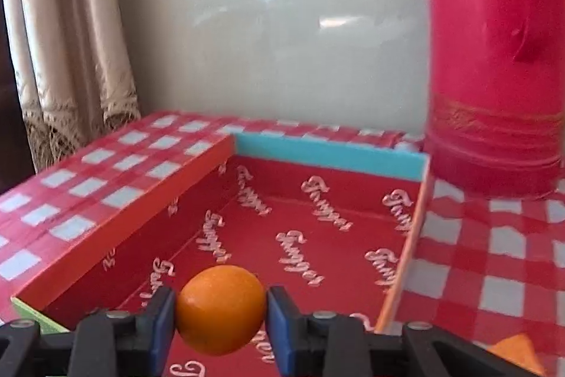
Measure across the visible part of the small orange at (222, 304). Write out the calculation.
True size ≈ 2.7 cm
Endpoints: (193, 348), (246, 270)
Apparent size = √((246 − 193)² + (348 − 270)²) = 94 px
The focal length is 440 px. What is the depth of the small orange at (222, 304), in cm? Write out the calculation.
Depth = focal length × true size ÷ apparent size = 440 × 2.7 ÷ 94 = 12.6 cm
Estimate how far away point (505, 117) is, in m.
0.303
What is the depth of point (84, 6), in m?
0.614
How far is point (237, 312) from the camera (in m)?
0.118
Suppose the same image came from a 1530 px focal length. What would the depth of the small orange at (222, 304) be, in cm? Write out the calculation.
Depth = focal length × true size ÷ apparent size = 1530 × 2.7 ÷ 94 = 43.9 cm
